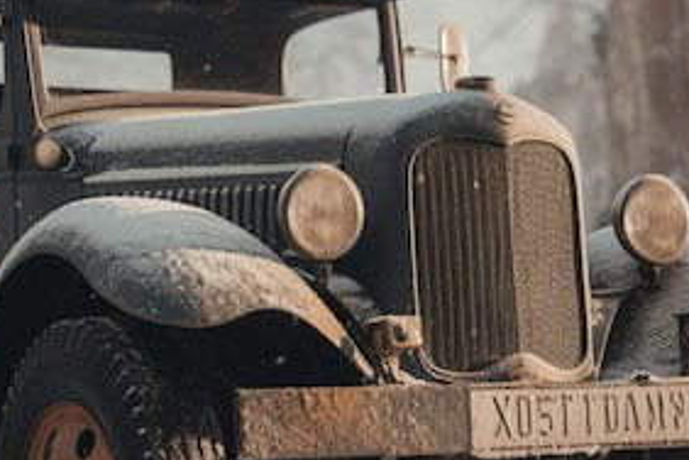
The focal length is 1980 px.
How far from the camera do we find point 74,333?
18.8 ft

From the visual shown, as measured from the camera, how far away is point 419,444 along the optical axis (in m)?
5.31

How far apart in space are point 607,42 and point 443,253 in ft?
66.2

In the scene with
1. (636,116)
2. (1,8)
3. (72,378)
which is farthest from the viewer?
(636,116)

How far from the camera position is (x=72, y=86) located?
6.85 metres

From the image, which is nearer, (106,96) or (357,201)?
(357,201)

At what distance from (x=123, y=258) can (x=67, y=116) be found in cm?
141

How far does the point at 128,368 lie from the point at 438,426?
88 centimetres

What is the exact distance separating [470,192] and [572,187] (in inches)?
17.0

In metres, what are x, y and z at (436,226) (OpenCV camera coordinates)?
(0.27, -0.01, 5.86)

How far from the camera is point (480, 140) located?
5.91 metres

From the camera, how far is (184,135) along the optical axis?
20.9 ft

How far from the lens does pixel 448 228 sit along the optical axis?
19.3ft

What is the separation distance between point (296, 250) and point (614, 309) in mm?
1333

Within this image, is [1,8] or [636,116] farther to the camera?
[636,116]

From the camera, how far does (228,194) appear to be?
618 cm

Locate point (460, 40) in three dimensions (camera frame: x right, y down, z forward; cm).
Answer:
(45, -74, 781)

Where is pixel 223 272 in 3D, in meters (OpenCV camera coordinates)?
(-0.33, 0.12, 5.35)

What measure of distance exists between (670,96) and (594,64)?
4.61 ft

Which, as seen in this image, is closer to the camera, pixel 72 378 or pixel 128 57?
pixel 72 378

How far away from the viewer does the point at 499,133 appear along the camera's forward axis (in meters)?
5.92

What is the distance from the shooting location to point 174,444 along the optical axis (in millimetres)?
5356

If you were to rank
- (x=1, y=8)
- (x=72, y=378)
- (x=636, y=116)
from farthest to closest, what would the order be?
(x=636, y=116) → (x=1, y=8) → (x=72, y=378)
